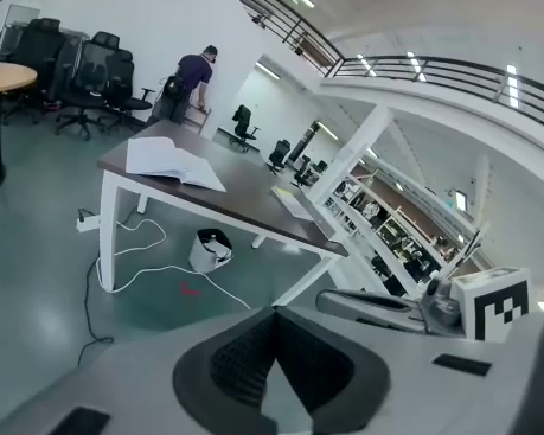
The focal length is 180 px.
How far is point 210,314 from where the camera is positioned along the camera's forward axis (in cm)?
103.0

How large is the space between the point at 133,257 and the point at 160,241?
0.851ft

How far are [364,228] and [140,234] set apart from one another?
2.536 meters

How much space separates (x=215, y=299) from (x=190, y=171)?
901 millimetres

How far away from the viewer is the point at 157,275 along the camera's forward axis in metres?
1.009

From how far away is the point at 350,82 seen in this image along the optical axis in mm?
3070

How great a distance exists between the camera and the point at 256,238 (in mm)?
1853

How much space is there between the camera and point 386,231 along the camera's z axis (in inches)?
225.82

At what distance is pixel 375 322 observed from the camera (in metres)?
0.124

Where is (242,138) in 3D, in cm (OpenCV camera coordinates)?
(-87.3, -235.5, 500.7)

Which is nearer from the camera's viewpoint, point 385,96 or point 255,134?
point 385,96

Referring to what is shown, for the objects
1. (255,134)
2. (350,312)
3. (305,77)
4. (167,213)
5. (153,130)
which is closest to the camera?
(350,312)

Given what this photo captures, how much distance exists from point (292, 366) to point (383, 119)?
3.351m

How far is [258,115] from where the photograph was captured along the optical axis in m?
5.063

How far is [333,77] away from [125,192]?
15.913 ft

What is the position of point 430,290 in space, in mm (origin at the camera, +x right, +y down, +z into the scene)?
(172, 79, 147)

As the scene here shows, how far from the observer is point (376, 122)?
2.434 m

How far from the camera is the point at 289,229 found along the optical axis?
807 millimetres

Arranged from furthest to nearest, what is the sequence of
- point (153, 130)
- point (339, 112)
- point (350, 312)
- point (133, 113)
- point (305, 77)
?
point (339, 112), point (305, 77), point (133, 113), point (153, 130), point (350, 312)

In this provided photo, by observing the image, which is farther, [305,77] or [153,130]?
[305,77]

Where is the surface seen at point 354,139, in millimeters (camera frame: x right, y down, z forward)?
(1372, -1303, 2684)

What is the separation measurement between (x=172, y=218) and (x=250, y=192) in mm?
992
